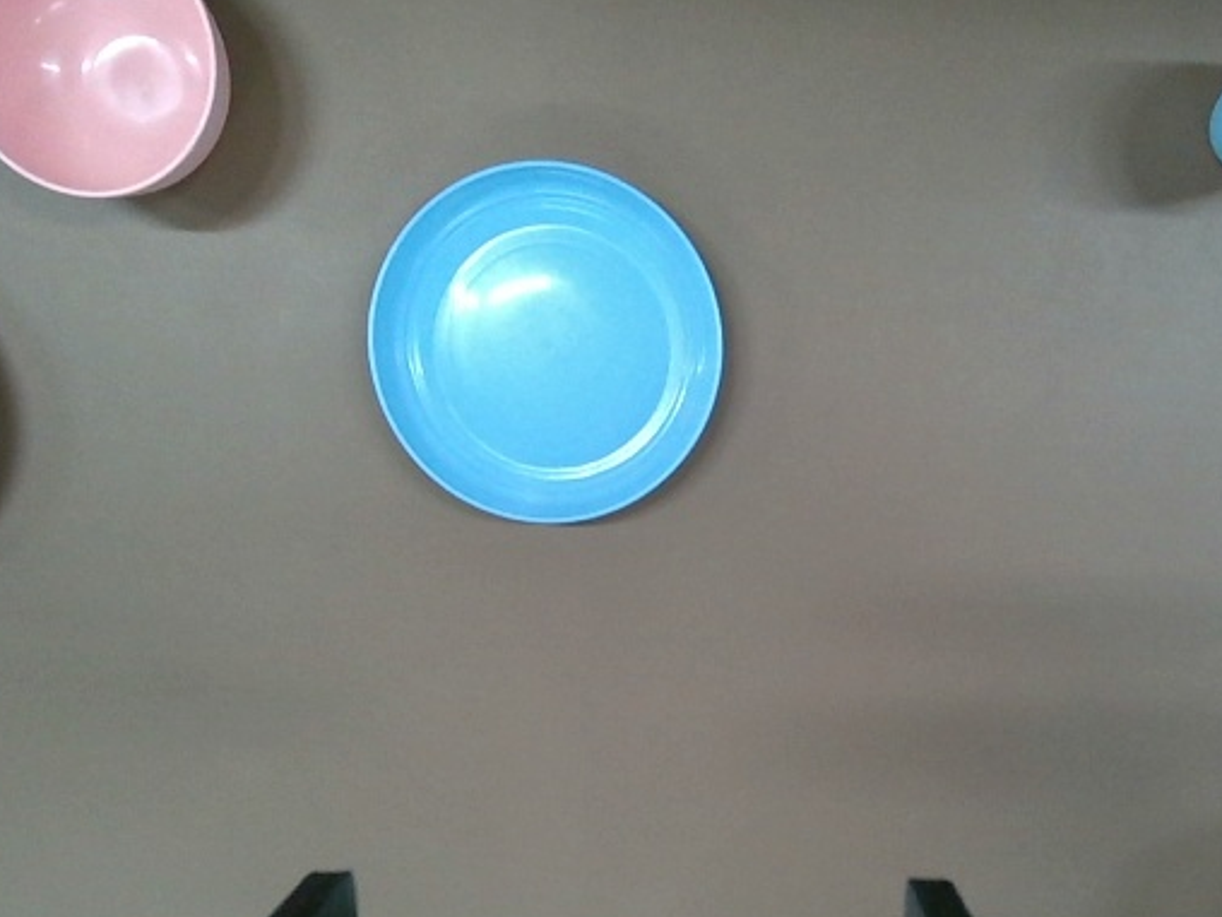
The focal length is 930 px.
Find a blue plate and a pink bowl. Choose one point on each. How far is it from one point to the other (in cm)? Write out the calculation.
Blue plate: at (542, 311), depth: about 53.3 cm
Pink bowl: at (95, 83), depth: about 50.3 cm
Difference across the image: about 26.7 cm
Depth difference = 53.3 - 50.3 = 3.0 cm
Distance = sqrt(difference across the image^2 + depth difference^2) = sqrt(26.7^2 + 3.0^2) = 26.9 cm
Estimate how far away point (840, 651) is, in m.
0.58
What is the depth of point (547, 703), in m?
0.58
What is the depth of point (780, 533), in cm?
56.3
